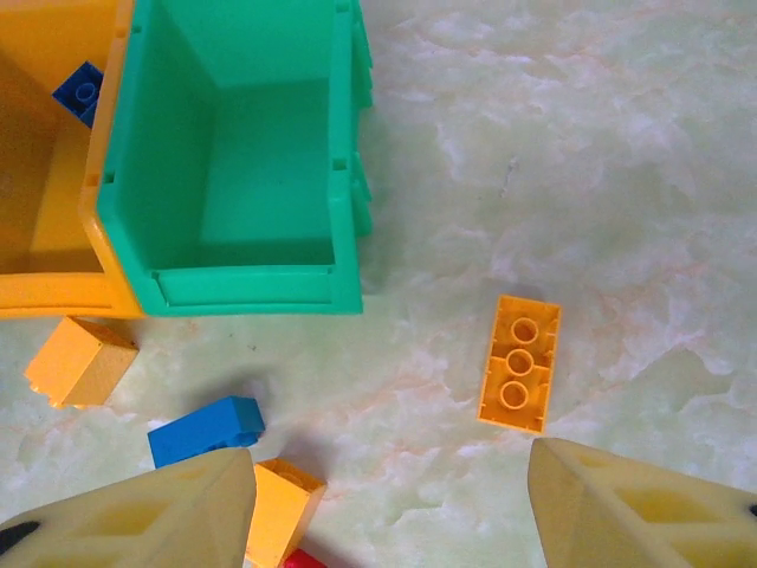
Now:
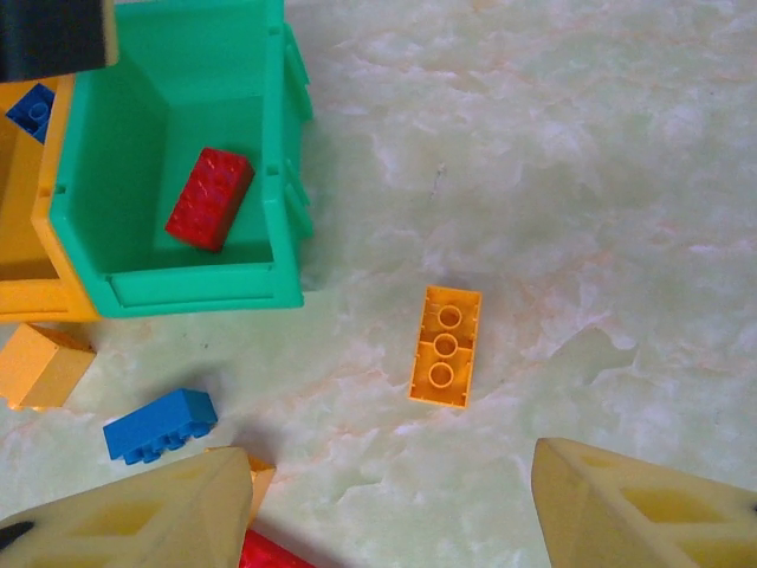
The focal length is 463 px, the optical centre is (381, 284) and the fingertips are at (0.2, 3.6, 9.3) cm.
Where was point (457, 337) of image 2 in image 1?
[532, 354]
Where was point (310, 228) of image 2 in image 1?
[369, 226]
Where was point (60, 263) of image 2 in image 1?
[106, 257]
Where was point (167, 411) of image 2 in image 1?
[215, 419]
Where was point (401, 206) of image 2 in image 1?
[468, 204]
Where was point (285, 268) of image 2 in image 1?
[347, 271]
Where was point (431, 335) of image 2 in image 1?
[503, 350]
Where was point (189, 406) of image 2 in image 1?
[239, 415]
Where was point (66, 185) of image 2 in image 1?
[115, 173]
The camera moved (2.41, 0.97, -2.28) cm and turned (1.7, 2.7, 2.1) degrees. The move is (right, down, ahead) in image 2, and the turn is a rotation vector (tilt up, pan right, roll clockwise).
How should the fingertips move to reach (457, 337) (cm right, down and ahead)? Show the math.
Match in image 1: (532, 354)
Lens distortion: small
Corrected for the turn = (532, 354) rotated by (-1.7, -2.7, -2.1) degrees = (512, 362)
Parallax in x = 512 − 457 = 55 px
Pixels from centre = 512 − 381 = 131 px
Depth = (focal length × move right − pixels from centre × move ahead) / parallax = (463 × 2.41 − 131 × (-2.28)) / 55 = (1115.83 − (-298.68)) / 55 = 1414.51 / 55 = 25.7 cm
Right of the camera = (x − centre x) × depth / focal length = (457 − 381) × 25.7 / 463 = 4.2 cm
Down from the camera = (y − centre y) × depth / focal length = (337 − 284) × 25.7 / 463 = 2.9 cm
Offset = (right, down, depth) − fingertips = (4.2, 2.9, 25.7) − (0.2, 3.6, 9.3) = (4.0, -0.7, 16.4) cm
Between the fingers? no
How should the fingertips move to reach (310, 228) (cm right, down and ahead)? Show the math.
Match in image 1: (369, 226)
Lens distortion: small
Corrected for the turn = (369, 226) rotated by (-1.7, -2.7, -2.1) degrees = (345, 241)
Parallax in x = 345 − 310 = 35 px
Pixels from centre = 345 − 381 = -36 px
Depth = (focal length × move right − pixels from centre × move ahead) / parallax = (463 × 2.41 − (-36) × (-2.28)) / 35 = (1115.83 − 82.08) / 35 = 1033.75 / 35 = 29.5 cm
Right of the camera = (x − centre x) × depth / focal length = (310 − 381) × 29.5 / 463 = -4.5 cm
Down from the camera = (y − centre y) × depth / focal length = (228 − 284) × 29.5 / 463 = -3.6 cm
Offset = (right, down, depth) − fingertips = (-4.5, -3.6, 29.5) − (0.2, 3.6, 9.3) = (-4.7, -7.2, 20.2) cm
Between the fingers? no
